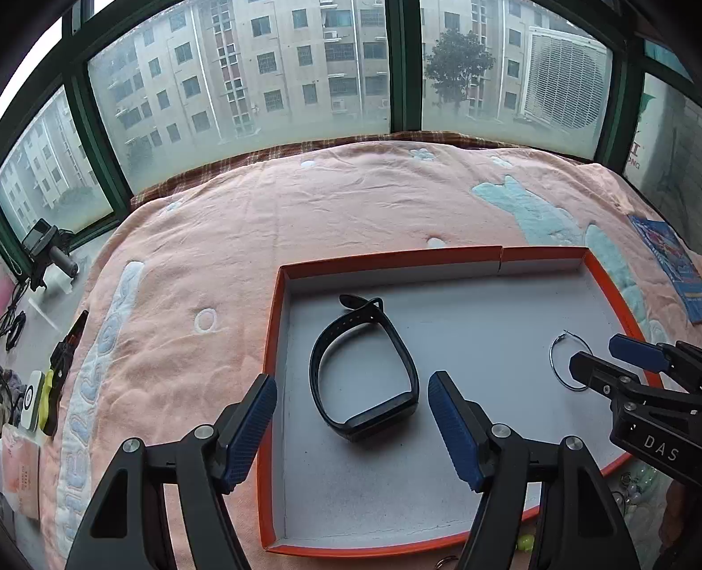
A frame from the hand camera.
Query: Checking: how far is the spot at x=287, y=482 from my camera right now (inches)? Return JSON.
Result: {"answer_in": 4.9}
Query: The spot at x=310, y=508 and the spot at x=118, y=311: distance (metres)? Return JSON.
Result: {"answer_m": 0.288}
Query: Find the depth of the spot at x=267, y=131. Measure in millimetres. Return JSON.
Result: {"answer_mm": 428}
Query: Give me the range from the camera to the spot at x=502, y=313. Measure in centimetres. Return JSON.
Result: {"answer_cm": 19.2}
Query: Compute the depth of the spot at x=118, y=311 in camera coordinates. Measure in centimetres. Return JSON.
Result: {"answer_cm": 22.9}
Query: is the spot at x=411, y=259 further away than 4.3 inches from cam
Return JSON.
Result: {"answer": true}
